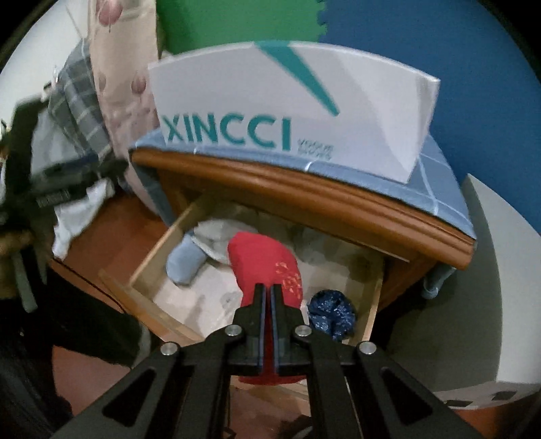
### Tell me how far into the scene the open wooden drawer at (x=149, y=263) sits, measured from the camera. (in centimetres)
30.8

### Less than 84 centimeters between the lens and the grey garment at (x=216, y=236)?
yes

